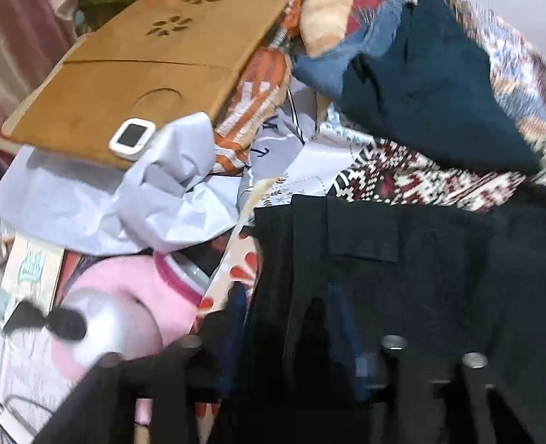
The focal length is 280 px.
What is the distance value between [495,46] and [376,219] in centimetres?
62.5

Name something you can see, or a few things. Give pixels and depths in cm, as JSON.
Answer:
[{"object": "pink plush", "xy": [129, 312], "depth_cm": 21.2}, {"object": "wooden lap desk", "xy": [154, 64], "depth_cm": 30.9}, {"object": "black pants", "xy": [448, 281], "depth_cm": 13.9}]

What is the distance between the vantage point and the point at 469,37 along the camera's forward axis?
0.31 metres

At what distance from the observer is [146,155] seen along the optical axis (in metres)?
0.21

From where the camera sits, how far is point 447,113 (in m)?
0.25

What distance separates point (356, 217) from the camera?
0.16 m

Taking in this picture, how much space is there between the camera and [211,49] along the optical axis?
1.067 feet

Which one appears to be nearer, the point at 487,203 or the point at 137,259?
the point at 487,203

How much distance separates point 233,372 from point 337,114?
249 millimetres

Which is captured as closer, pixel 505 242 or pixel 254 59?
pixel 505 242

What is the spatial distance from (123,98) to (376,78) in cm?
29.1

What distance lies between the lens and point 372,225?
162mm

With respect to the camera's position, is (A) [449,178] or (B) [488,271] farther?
(A) [449,178]

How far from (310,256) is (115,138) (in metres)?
0.23

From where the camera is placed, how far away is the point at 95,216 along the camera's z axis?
1.011 feet

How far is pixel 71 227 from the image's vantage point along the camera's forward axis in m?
0.30

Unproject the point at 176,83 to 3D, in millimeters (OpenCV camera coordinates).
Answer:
(-120, -167, 294)

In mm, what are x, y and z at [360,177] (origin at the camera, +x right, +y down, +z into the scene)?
(68, -34, 205)
